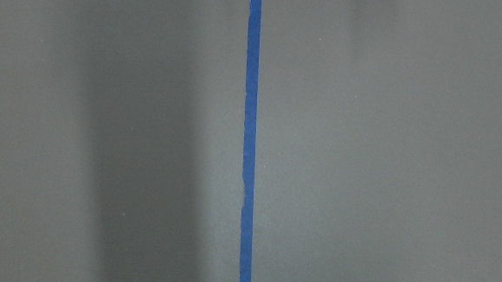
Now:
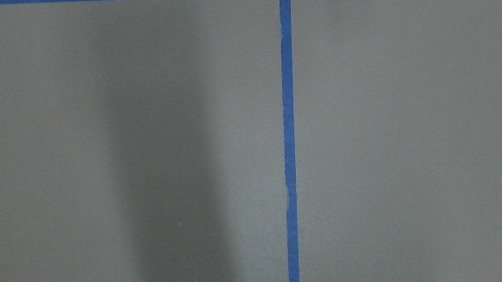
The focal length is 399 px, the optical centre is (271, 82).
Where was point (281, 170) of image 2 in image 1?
[239, 163]
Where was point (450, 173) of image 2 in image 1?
[426, 180]
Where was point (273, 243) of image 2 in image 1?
[225, 242]
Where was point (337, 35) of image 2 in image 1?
[313, 17]
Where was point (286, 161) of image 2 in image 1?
[244, 153]
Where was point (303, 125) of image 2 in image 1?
[267, 115]
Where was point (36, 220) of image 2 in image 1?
out of view
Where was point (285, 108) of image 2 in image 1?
[248, 94]
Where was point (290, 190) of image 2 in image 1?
[247, 186]
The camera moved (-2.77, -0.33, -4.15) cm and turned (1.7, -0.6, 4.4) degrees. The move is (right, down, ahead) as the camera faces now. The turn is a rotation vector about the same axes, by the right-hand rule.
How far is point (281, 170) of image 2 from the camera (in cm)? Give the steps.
In image 1: (239, 163)
Lens distortion: small
Without the rotation = (239, 163) rotated by (-1.7, 0.6, -4.4) degrees = (250, 177)
Parallax in x = 250 − 281 = -31 px
Pixels from centre = 250 − 271 = -21 px
Depth = (focal length × move right − pixels from centre × move ahead) / parallax = (399 × (-2.77) − (-21) × (-4.15)) / (-31) = (-1105.23 − 87.15) / (-31) = -1192.38 / (-31) = 38.5 cm
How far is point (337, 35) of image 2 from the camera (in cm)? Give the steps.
In image 1: (313, 17)
Lens distortion: small
Without the rotation = (313, 17) rotated by (-1.7, 0.6, -4.4) degrees = (312, 26)
Parallax in x = 312 − 337 = -25 px
Pixels from centre = 312 − 271 = 41 px
Depth = (focal length × move right − pixels from centre × move ahead) / parallax = (399 × (-2.77) − 41 × (-4.15)) / (-25) = (-1105.23 − (-170.15)) / (-25) = -935.08 / (-25) = 37.4 cm
